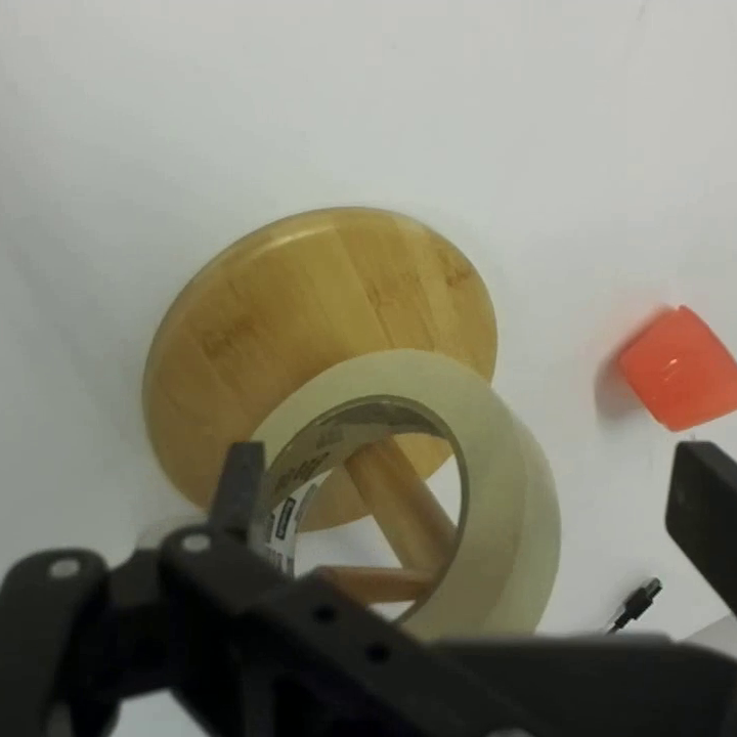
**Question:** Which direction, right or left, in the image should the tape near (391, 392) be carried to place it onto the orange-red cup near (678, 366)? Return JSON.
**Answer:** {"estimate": "right"}

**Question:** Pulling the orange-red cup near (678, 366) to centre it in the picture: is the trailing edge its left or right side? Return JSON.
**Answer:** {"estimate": "right"}

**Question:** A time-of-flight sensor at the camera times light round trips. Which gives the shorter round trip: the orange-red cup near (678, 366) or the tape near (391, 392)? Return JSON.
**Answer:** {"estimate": "the tape"}

